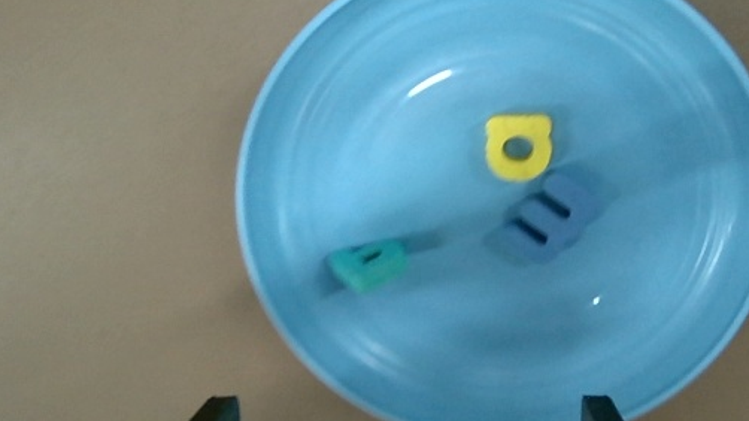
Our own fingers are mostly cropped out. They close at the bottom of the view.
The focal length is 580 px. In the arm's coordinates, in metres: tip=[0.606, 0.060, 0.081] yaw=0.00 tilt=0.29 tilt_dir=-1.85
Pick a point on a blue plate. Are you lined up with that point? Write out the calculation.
Blue plate: at (479, 348)
Where the gripper would land: (440, 270)
Offset right in the image ≈ 0.016 m
Offset up in the image ≈ -0.036 m
Image right, in the arm's axes = (cos(yaw), sin(yaw)) = (cos(0.00), sin(0.00)) = (1.000, 0.000)
Image up, in the arm's axes = (-sin(yaw), cos(yaw)) = (0.000, 1.000)
Move = offset right × image right + offset up × image up = 0.016 × (1.000, 0.000) + (-0.036) × (0.000, 1.000) = (0.016, -0.036) m
Goal = tip + move = (0.606, 0.060) + (0.016, -0.036) = (0.622, 0.024) m
Distance to move = √(0.016² + (-0.036)²) = 0.039 m
Lined up (within 0.02 m)? 0.039 ≥ 0.02, so no
